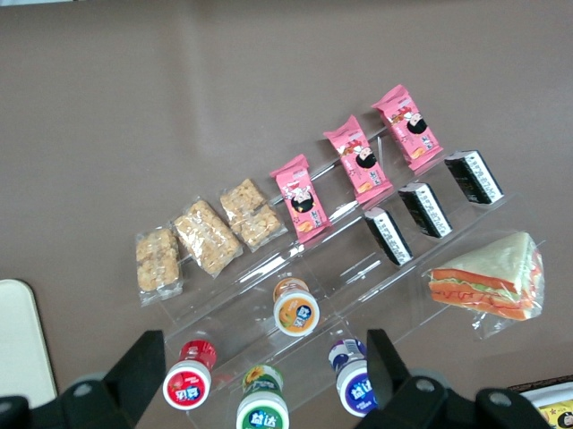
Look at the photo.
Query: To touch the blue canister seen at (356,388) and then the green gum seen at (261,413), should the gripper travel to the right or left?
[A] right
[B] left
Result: B
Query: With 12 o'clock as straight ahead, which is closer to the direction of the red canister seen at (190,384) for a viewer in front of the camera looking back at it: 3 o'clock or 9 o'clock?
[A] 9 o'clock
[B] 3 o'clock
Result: B
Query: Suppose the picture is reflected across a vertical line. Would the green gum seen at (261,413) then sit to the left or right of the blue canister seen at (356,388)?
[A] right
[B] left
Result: A
